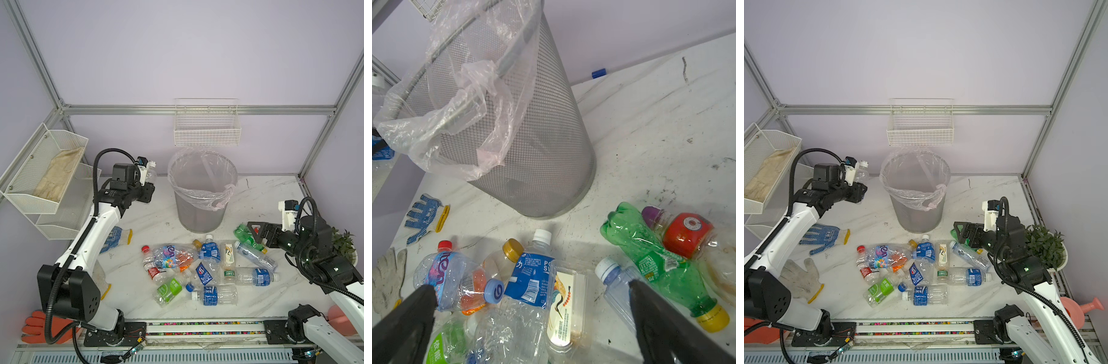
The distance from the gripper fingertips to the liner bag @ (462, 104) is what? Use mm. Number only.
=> 145
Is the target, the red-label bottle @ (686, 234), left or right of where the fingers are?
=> right
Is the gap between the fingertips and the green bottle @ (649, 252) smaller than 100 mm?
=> no
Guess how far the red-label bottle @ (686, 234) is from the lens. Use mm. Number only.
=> 241
